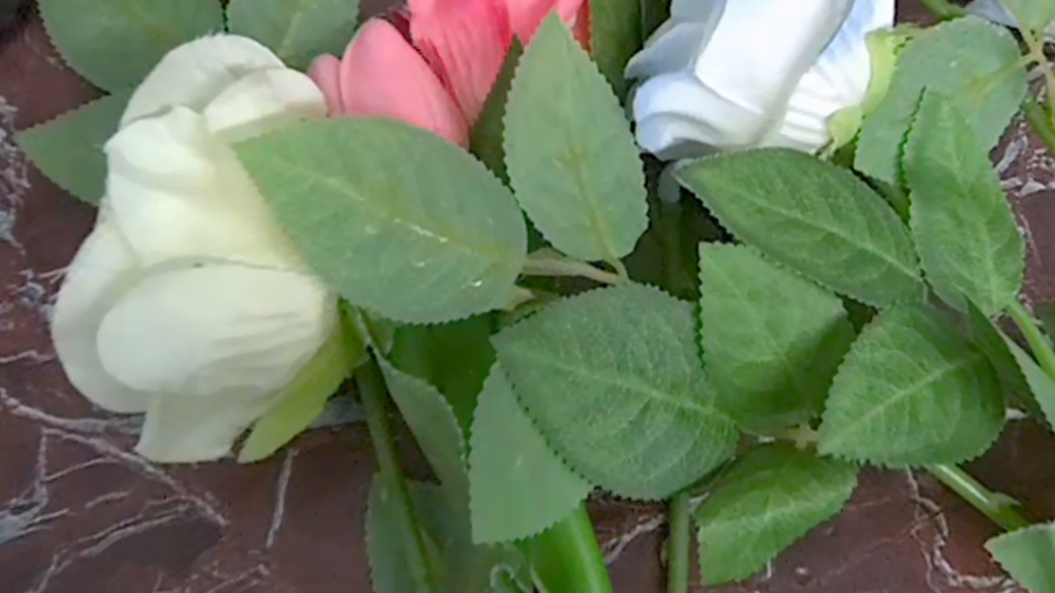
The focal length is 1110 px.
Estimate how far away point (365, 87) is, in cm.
27.0
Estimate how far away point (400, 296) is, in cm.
22.9
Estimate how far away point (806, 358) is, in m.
0.253
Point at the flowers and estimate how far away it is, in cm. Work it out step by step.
Location: (768, 36)
Opposite edges: (662, 25), (895, 14)
Span in pixels = √((895 - 662)² + (25 - 14)²) = 233 px
True span ≈ 5.5 cm
Depth = focal length × true span / span in pixels = 1110 × 5.5 / 233 = 26.2 cm
